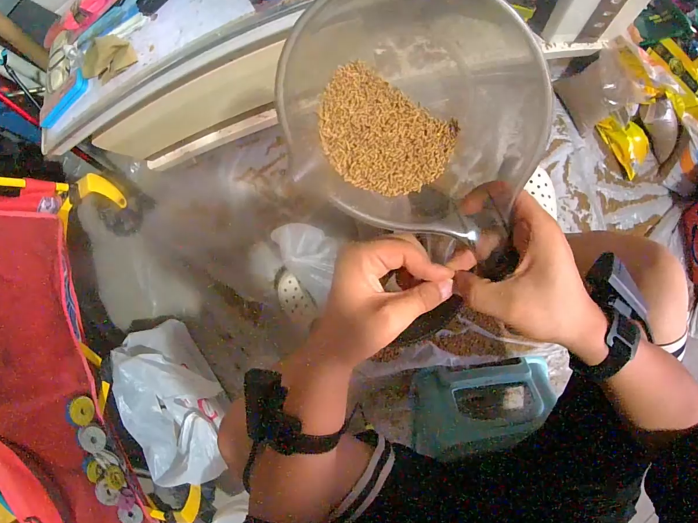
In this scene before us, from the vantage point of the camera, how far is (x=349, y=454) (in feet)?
1.240

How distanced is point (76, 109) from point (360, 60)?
52.4 cm

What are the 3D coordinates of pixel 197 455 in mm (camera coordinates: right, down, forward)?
(-346, 458, 687)

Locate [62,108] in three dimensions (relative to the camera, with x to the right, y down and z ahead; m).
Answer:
(-0.504, -0.279, 0.435)

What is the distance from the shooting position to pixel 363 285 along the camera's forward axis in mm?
245

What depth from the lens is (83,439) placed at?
52.0 centimetres

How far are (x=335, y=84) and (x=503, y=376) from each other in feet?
2.115

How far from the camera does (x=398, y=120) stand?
0.865ft

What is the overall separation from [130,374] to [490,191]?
88.4 cm

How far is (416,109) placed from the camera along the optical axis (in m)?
0.269

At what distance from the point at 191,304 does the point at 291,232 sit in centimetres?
43.2

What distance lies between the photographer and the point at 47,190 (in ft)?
2.045

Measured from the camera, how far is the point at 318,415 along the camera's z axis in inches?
10.35

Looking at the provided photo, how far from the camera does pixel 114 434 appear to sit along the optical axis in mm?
665

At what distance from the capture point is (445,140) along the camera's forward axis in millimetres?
272

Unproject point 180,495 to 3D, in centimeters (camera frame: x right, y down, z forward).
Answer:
(-45.8, 66.4, 75.5)

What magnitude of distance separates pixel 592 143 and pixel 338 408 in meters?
0.831

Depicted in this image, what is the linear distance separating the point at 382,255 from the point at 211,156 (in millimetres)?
783
